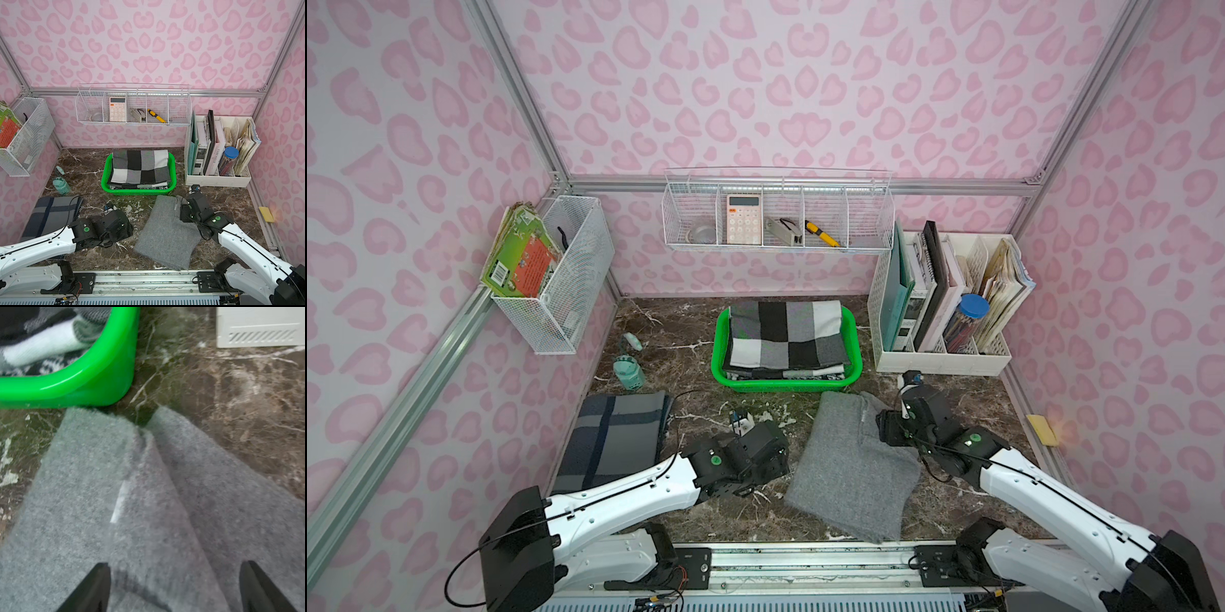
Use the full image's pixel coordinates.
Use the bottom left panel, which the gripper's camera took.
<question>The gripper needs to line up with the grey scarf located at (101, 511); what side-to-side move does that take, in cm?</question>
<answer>Something like 6.1 cm left.</answer>
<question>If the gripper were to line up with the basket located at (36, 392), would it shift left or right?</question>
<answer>Left, as far as I can tell.</answer>
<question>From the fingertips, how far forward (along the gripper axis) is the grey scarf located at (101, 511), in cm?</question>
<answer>Approximately 7.5 cm.</answer>
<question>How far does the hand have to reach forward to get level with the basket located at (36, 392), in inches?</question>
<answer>3.2 in more.</answer>
